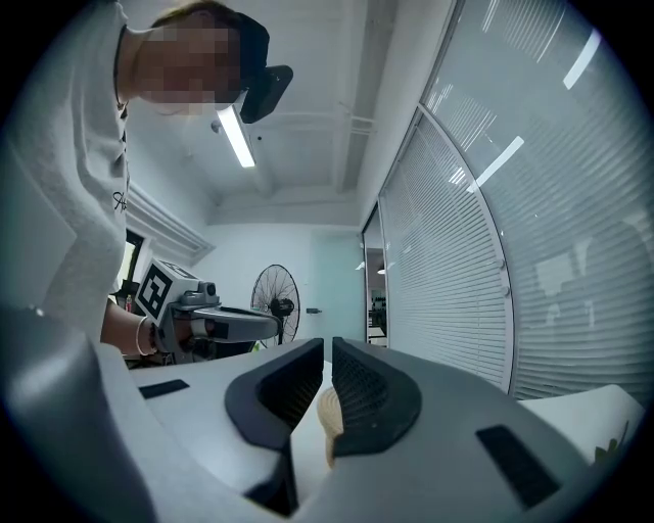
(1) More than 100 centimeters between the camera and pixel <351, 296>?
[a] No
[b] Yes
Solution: [b] Yes
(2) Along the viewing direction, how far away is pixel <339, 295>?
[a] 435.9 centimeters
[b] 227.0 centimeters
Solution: [b] 227.0 centimeters
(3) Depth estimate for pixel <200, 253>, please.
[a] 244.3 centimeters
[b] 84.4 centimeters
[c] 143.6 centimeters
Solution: [a] 244.3 centimeters
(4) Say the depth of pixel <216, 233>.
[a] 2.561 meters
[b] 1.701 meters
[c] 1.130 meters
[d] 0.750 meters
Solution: [a] 2.561 meters
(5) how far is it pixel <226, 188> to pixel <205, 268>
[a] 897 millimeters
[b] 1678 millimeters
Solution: [b] 1678 millimeters
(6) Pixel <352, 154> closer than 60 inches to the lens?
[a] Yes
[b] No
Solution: [b] No
